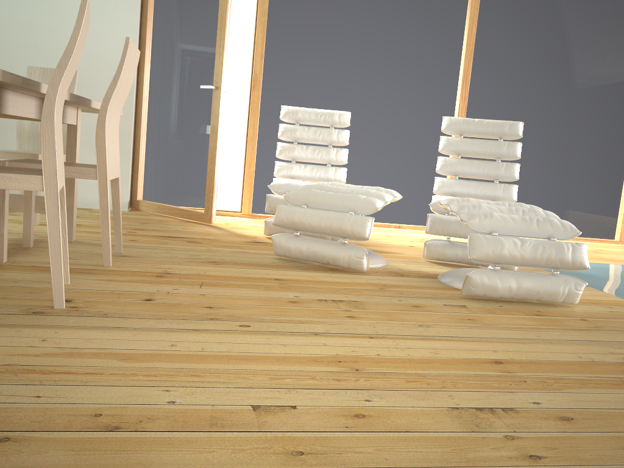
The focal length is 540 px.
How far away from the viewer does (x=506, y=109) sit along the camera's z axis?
504 cm

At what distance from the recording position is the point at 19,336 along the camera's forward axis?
1.52 meters

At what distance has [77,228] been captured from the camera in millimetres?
3355

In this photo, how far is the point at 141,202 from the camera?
4437mm

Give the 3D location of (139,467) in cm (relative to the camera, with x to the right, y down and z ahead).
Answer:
(-31, 44, 96)

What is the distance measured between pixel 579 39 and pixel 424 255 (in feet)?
10.3

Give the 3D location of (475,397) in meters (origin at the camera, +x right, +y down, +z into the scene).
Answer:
(0.42, 0.46, 1.40)

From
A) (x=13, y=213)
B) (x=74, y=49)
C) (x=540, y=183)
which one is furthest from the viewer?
(x=540, y=183)

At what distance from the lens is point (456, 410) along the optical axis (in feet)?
4.30

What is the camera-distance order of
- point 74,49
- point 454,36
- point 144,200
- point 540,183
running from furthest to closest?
point 540,183 > point 454,36 > point 144,200 > point 74,49

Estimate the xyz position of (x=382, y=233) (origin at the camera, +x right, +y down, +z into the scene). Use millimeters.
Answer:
(597, 129, 4541)

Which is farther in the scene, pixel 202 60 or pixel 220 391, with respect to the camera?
pixel 202 60

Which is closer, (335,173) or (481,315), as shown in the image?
(481,315)

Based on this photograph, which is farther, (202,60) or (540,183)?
(540,183)

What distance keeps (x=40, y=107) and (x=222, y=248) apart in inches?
48.6

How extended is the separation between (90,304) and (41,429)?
0.86m

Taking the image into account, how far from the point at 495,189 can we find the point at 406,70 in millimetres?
1611

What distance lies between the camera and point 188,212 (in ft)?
13.5

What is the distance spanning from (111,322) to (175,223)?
2322 millimetres

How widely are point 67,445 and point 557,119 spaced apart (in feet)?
17.0

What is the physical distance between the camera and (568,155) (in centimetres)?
521

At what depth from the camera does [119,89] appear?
2431mm

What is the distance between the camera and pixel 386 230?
15.7ft
